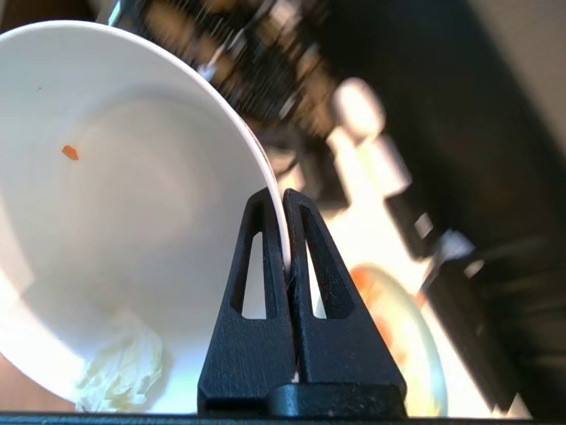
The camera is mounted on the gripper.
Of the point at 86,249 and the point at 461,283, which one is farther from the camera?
the point at 461,283

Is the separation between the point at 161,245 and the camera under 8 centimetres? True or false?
false

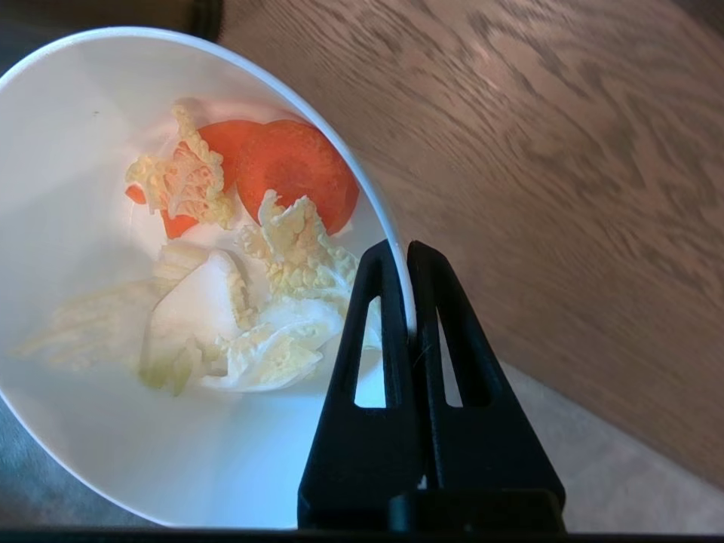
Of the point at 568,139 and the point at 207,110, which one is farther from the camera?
the point at 568,139

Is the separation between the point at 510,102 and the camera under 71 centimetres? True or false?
true

